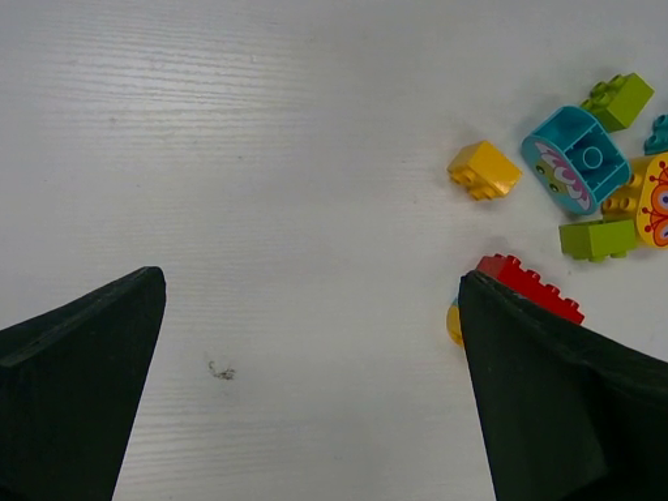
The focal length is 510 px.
1. Fingertips to the small green brick at column 616, row 102, what's the distance?
Options: 265 mm | 133 mm
265 mm
